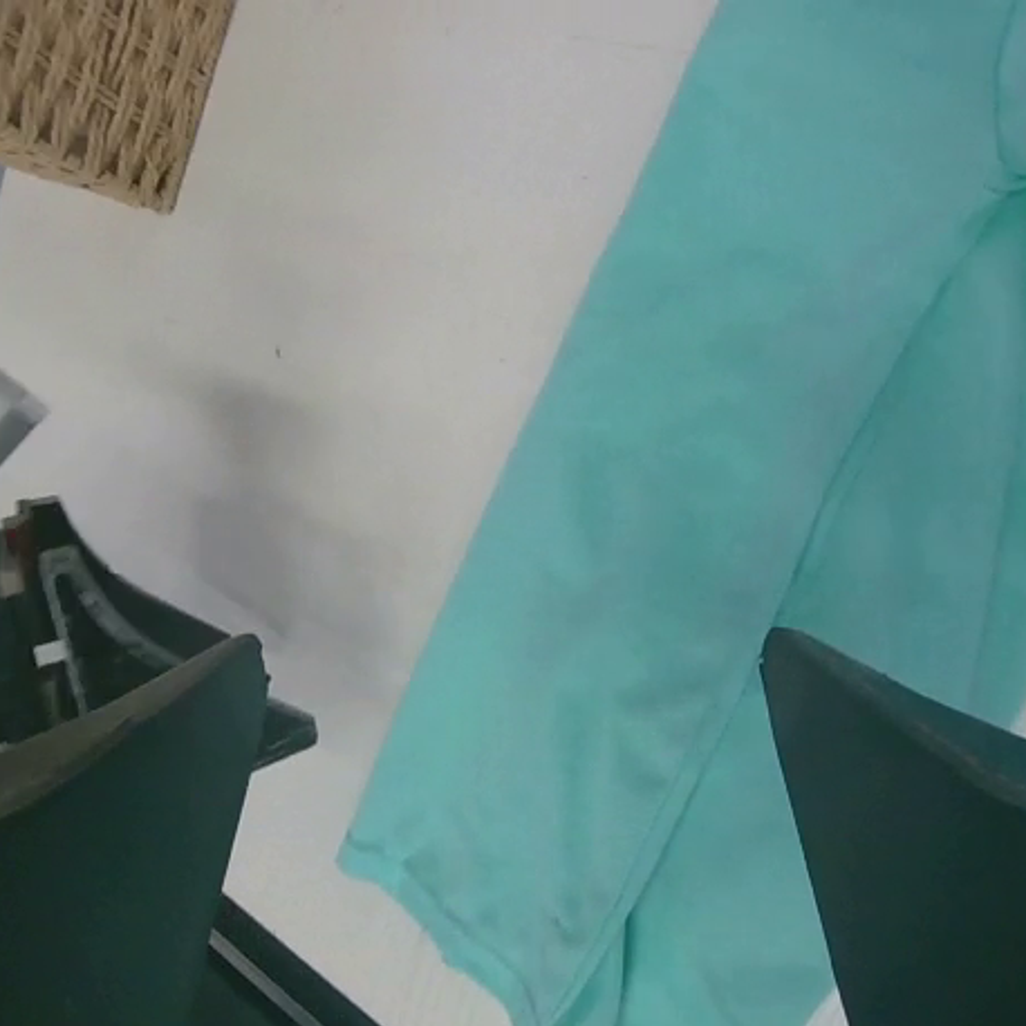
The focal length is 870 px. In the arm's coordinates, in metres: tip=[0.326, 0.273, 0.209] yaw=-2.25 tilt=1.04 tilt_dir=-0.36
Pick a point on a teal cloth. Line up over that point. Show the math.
Teal cloth: pixel (903, 330)
Going straight down, the gripper lands at: (775, 634)
Error right in the image ≈ 0.049 m
Error up in the image ≈ 0.109 m
Image right, in the arm's axes = (cos(yaw), sin(yaw)) = (cos(-2.25), sin(-2.25)) = (-0.628, -0.778)
Image up, in the arm's axes = (-sin(yaw), cos(yaw)) = (0.778, -0.628)
Move = error right · image right + error up · image up = 0.049 · (-0.628, -0.778) + 0.109 · (0.778, -0.628) = (0.054, -0.107) m
Target = tip + move = (0.326, 0.273) + (0.054, -0.107) = (0.380, 0.166) m
Distance to move = √(0.054² + (-0.107)²) = 0.120 m
Lined up before the move (within 0.02 m)? 0.120 ≥ 0.02, so no
